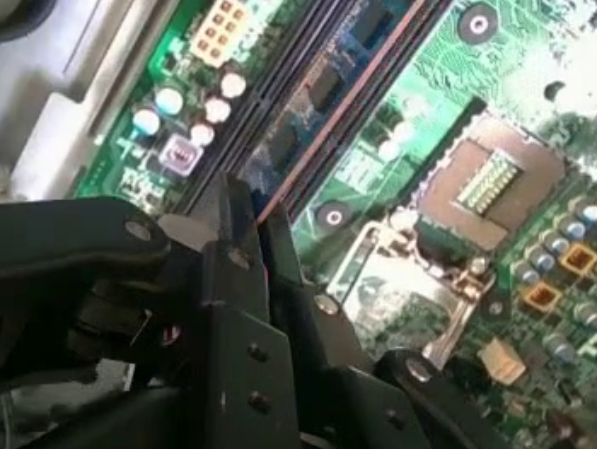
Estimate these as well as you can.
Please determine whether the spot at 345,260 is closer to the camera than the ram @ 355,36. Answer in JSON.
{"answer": false}
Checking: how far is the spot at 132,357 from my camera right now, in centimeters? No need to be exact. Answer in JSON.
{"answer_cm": 11}
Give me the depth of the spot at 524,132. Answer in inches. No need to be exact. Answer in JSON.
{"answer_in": 9}
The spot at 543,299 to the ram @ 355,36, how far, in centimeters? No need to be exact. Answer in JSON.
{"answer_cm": 12}
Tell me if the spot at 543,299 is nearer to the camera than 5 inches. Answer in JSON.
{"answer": false}
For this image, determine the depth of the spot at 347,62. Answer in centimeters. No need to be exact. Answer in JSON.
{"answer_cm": 21}
